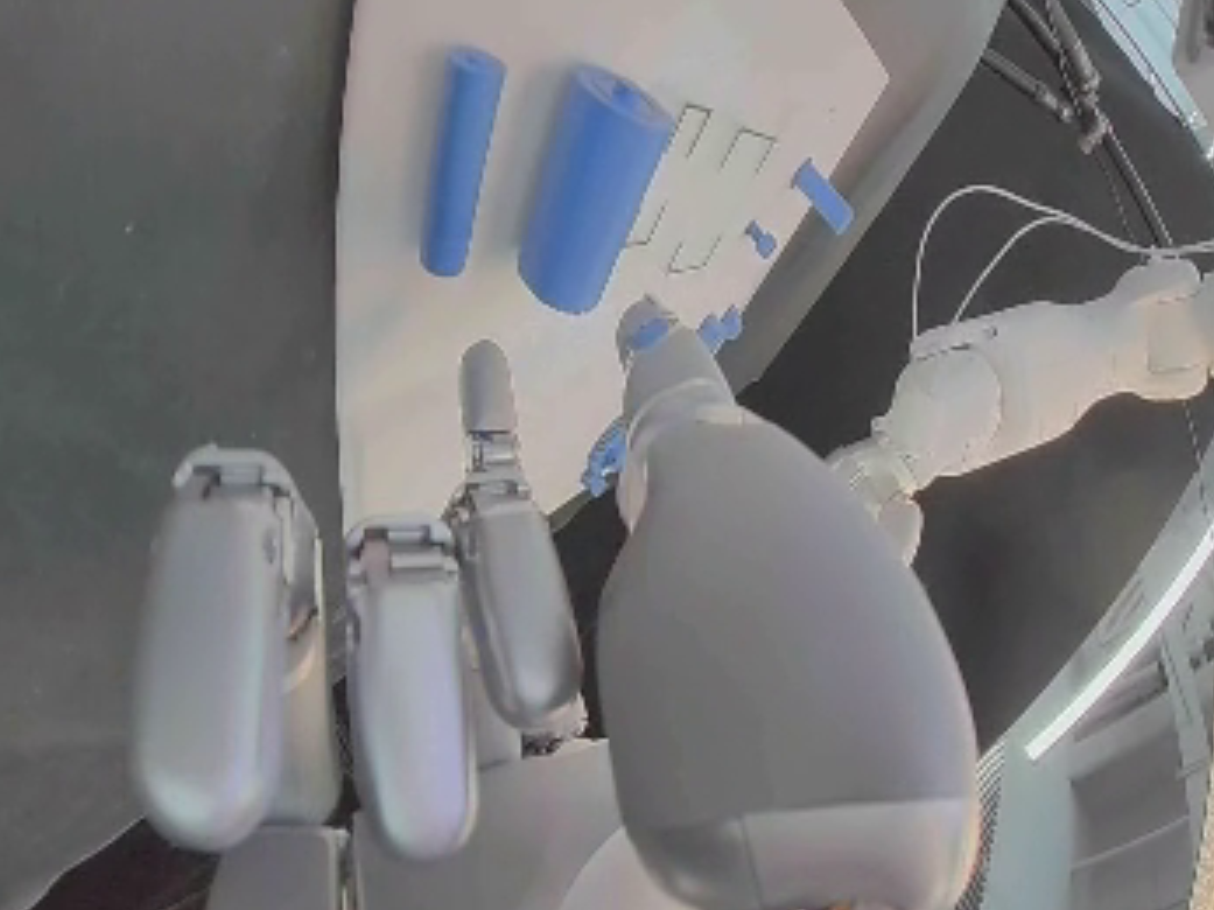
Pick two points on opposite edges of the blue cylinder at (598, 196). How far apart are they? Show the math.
Physical span ~ 3.1 cm
Endpoints: (541, 175), (640, 212)
Apparent span = sqrt((640 - 541)**2 + (212 - 175)**2) = 106 px
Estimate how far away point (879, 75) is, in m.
0.27
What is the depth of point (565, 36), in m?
0.11
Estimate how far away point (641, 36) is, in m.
0.13
